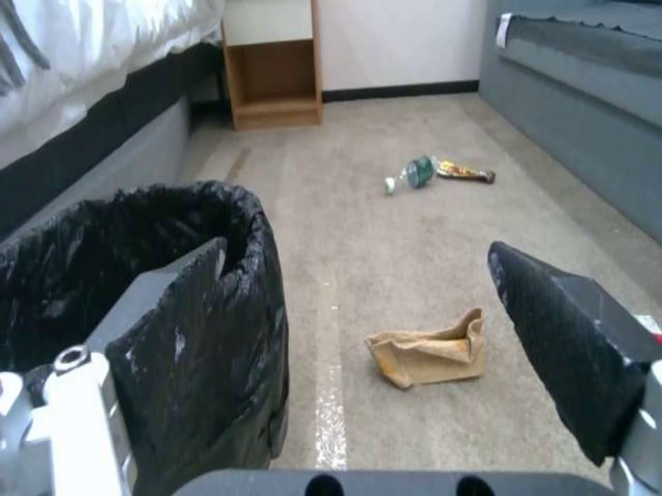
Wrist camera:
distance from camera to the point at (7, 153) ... 0.490 meters
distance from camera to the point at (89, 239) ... 0.377 meters
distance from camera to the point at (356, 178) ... 1.079 meters
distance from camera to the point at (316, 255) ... 0.793 meters
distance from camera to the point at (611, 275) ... 0.681 meters
